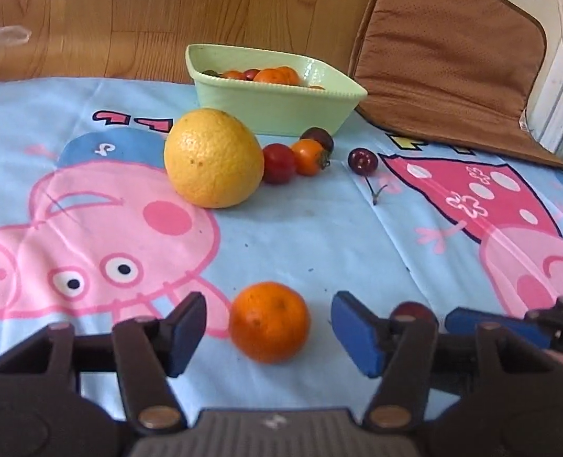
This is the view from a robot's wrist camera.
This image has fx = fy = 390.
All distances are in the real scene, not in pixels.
Checking: how far is the spot at (212,26) from the spot at (272,278)?
380mm
What depth does the camera see the spot at (191,233) at?
230mm
How far is the spot at (381,151) away from the spot at (284,304)?
263mm
Checking: how far is the spot at (212,26) from my camera right now?
450mm
Nearer to camera: the spot at (332,97), or the spot at (102,244)?
The spot at (102,244)
What's the camera depth reading for the spot at (284,304)?
157mm
Length of the straight line joining the spot at (332,97) and the spot at (191,233)?
187mm
